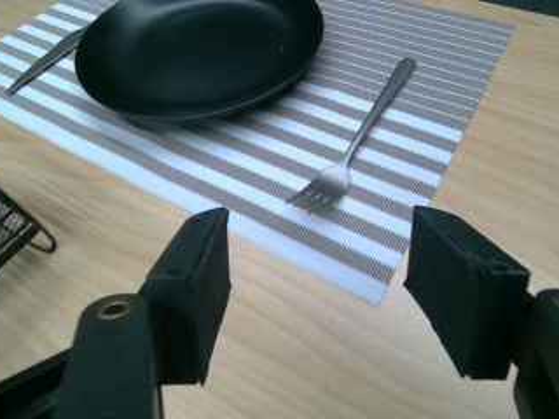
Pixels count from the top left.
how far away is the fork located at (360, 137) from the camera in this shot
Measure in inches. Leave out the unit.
10.7

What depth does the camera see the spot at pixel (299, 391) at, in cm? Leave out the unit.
19.2

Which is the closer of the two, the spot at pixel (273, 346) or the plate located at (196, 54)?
spot at pixel (273, 346)

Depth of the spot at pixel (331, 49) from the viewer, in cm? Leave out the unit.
33.8

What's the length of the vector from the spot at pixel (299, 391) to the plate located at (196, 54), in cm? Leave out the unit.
28.4

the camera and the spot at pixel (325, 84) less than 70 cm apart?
Yes

